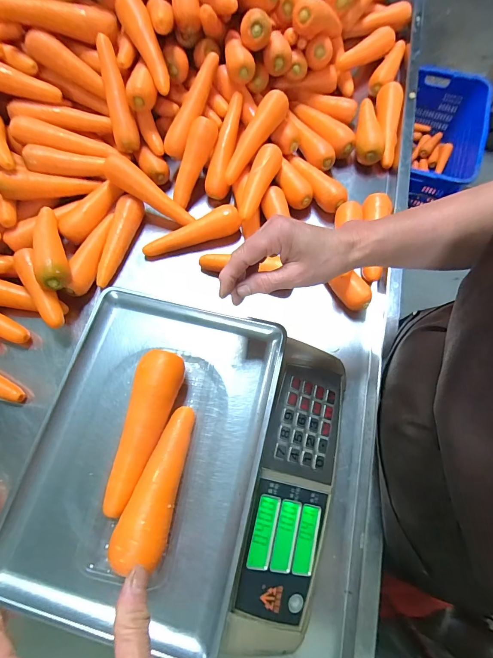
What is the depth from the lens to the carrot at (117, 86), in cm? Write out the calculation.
Edge pixels: (105, 36), (130, 154)
Real span parallel to the image plane ≈ 20.9 cm
Span in the image = √((130 - 105)² + (154 - 36)²) = 121 px
Focal length ≈ 330 px
Depth = focal length · real span / span in the image = 330 · 20.9 / 121 = 57.0 cm
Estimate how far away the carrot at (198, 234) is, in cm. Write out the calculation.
Edge pixels: (145, 257), (238, 211)
Real span parallel to the image plane ≈ 17.6 cm
Span in the image = √((238 - 145)² + (257 - 211)²) = 104 px
Depth = focal length · real span / span in the image = 330 · 17.6 / 104 = 55.8 cm
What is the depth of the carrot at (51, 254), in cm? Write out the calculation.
Edge pixels: (41, 209), (63, 289)
Real span parallel to the image plane ≈ 12.9 cm
Span in the image = √((63 - 41)² + (289 - 209)²) = 83 px
Depth = focal length · real span / span in the image = 330 · 12.9 / 83 = 51.3 cm
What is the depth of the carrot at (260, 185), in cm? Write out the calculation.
Edge pixels: (277, 146), (241, 219)
Real span parallel to the image plane ≈ 13.7 cm
Span in the image = √((277 - 241)² + (219 - 146)²) = 81 px
Depth = focal length · real span / span in the image = 330 · 13.7 / 81 = 55.8 cm
